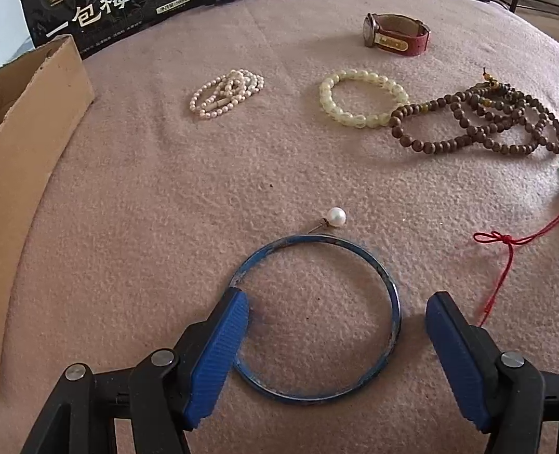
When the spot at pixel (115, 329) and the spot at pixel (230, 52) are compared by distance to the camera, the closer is the spot at pixel (115, 329).
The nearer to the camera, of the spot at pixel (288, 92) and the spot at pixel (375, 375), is the spot at pixel (375, 375).
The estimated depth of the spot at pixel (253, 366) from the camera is 112 mm.
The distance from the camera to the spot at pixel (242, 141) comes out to 175 mm.
